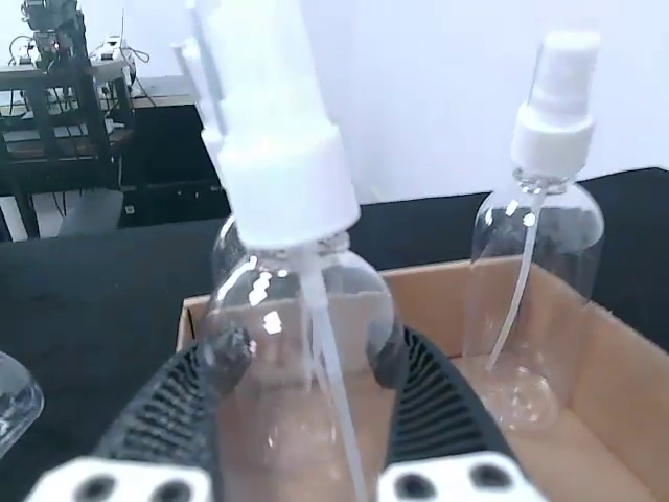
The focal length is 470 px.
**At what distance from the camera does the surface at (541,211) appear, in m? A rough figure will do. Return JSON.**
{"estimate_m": 0.16}

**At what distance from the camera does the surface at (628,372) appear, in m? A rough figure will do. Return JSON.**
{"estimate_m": 0.16}

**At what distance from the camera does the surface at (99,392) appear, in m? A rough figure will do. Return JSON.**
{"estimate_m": 0.21}

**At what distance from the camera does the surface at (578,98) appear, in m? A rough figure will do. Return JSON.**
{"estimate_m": 0.14}

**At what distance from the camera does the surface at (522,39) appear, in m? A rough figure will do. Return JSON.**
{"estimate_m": 0.62}

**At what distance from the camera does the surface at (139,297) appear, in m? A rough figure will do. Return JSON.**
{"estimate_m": 0.26}

